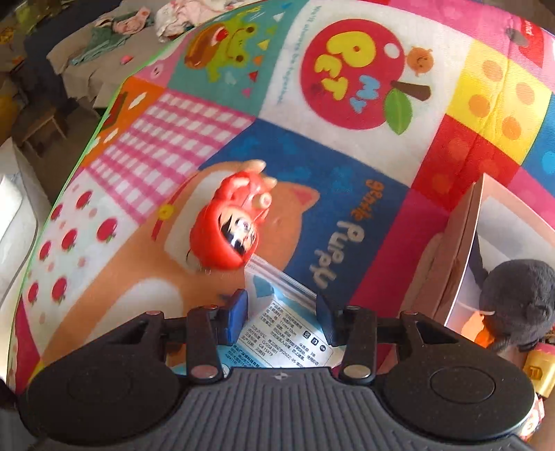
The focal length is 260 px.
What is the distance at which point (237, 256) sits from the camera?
18.0cm

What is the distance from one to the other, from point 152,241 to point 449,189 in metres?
0.31

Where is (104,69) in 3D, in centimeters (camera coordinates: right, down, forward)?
(-77.2, -72.2, 75.4)

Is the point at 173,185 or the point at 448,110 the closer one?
the point at 448,110

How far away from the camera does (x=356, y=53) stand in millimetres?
219

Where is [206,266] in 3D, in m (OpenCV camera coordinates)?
(-0.057, 0.024, 0.190)

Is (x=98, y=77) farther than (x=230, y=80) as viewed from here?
Yes

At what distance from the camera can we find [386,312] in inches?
7.22

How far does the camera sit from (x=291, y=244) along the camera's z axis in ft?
0.71

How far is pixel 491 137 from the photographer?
0.18 m

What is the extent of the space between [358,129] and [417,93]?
80mm

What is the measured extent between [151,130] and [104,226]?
0.17 m

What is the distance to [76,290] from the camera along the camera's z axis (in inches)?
7.87

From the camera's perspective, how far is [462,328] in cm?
15.2

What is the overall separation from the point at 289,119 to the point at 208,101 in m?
0.13

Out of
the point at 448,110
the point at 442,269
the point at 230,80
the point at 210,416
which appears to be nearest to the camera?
the point at 210,416

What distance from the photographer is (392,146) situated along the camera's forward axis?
0.814 feet

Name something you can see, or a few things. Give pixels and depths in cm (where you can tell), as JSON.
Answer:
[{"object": "pink open box", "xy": [468, 243], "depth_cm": 13.5}, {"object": "grey plush toy", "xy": [520, 298]}, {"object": "packet", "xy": [288, 333]}, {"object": "red round toy", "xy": [229, 229], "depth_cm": 17.6}]
